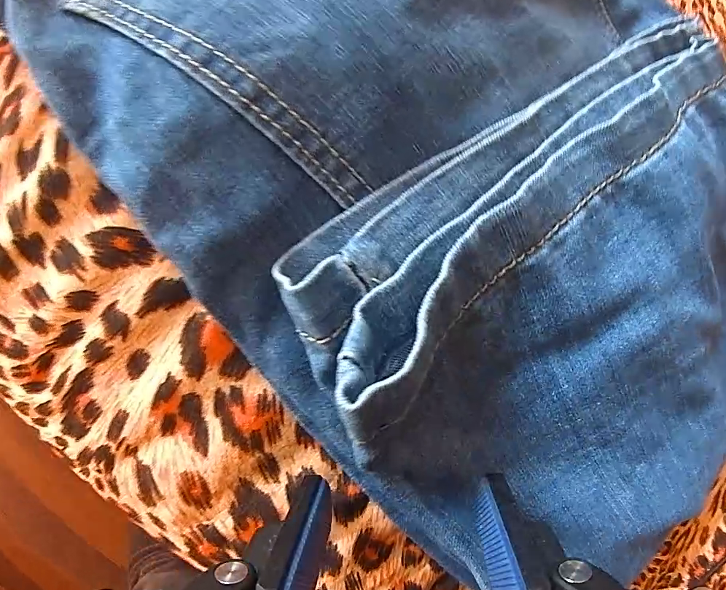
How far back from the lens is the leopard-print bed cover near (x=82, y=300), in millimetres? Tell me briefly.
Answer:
Depth: 108 millimeters.
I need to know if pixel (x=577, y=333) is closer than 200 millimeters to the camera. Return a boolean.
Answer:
true
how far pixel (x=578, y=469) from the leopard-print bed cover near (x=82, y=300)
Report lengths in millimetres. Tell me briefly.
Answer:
I get 144 millimeters.
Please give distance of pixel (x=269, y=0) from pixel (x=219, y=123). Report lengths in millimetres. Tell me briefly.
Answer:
It comes to 35 millimeters.
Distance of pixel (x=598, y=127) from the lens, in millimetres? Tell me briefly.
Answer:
Depth: 105 millimeters.
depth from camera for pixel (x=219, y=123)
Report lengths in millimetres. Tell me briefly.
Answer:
92 millimeters, roughly.
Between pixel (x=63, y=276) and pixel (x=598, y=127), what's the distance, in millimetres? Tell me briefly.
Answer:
Looks like 150 millimeters.
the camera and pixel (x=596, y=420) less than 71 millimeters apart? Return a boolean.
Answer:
false
